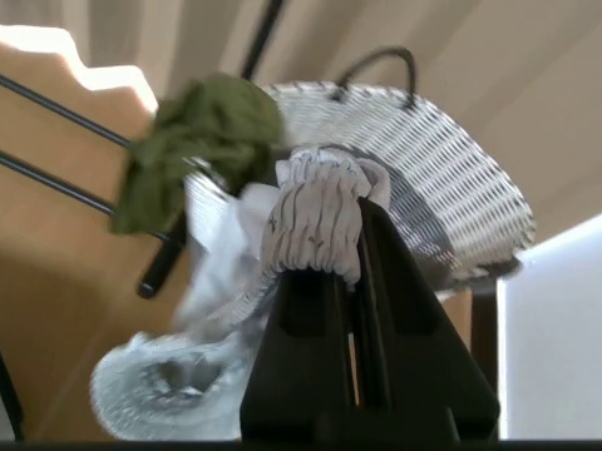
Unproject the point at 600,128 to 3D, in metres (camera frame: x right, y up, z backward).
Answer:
(0.546, 0.178, -0.717)

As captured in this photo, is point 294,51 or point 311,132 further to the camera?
point 294,51

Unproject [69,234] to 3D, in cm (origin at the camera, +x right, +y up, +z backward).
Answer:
(-41.0, -1.7, -72.7)

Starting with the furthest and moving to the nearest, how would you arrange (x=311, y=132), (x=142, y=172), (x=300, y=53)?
(x=300, y=53)
(x=311, y=132)
(x=142, y=172)

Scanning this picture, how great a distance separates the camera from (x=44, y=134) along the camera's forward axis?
78.0 cm

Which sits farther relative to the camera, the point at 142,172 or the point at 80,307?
the point at 80,307

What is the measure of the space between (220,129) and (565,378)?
0.838 metres

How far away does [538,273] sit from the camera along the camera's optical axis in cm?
94.1

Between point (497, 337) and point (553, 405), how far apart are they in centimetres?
21.6

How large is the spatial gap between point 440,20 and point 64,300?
80.4 cm

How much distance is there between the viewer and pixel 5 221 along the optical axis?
69.6cm

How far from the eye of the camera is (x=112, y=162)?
2.663 ft

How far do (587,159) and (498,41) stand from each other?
0.974 ft

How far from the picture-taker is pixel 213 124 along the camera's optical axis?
0.396 m

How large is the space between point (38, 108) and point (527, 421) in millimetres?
1189

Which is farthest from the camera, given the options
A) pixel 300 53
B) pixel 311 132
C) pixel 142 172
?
pixel 300 53

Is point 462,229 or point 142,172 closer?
point 142,172

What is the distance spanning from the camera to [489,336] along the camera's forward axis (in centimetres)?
102.3

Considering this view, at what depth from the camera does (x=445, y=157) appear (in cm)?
67.0

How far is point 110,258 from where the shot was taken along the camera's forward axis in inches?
29.13

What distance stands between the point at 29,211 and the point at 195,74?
0.440 metres

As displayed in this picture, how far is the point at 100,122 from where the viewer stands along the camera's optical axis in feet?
2.741

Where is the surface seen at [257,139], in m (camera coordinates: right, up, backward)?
(-0.045, 0.091, -0.431)
